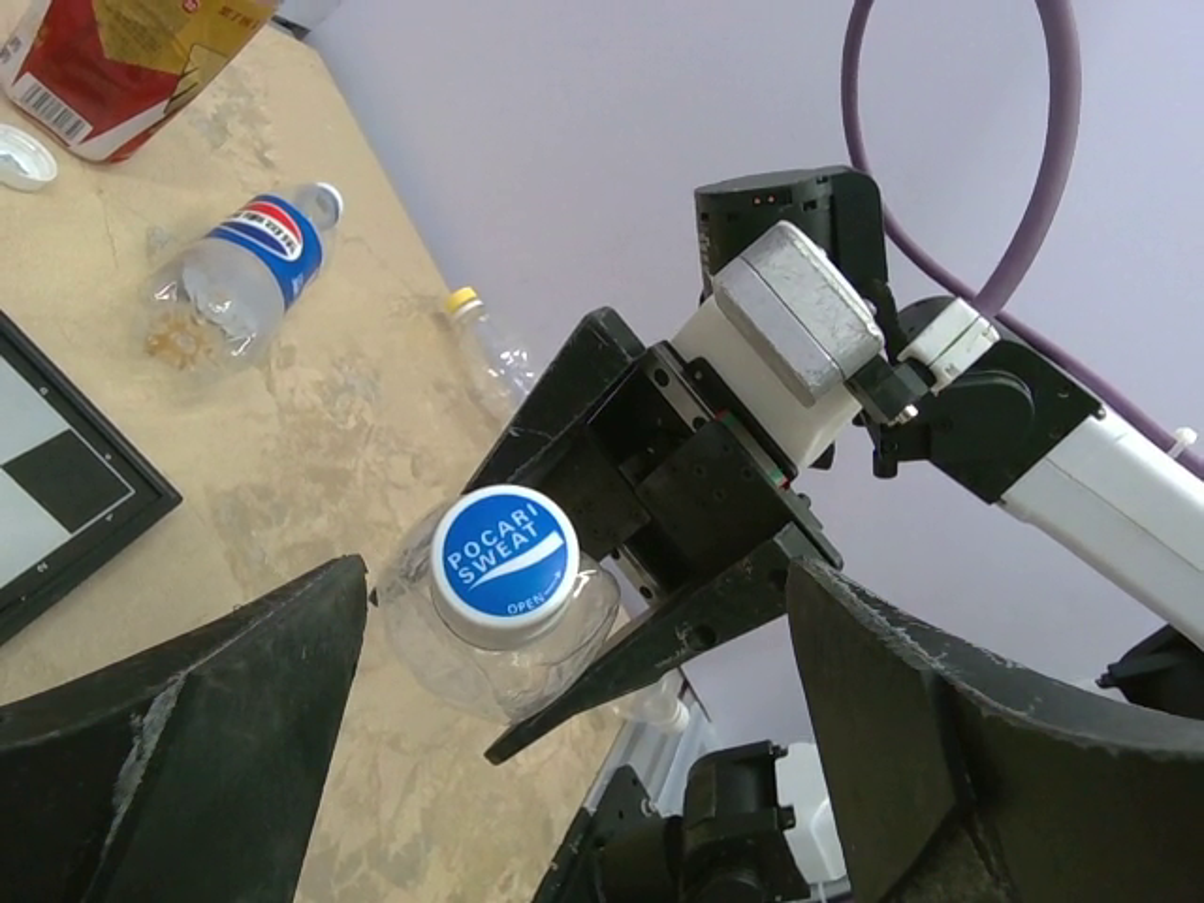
> What is the camera-relative position of the bottle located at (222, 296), in meters, with the axes x right, y up, z forward?
(-0.197, 0.081, 0.367)
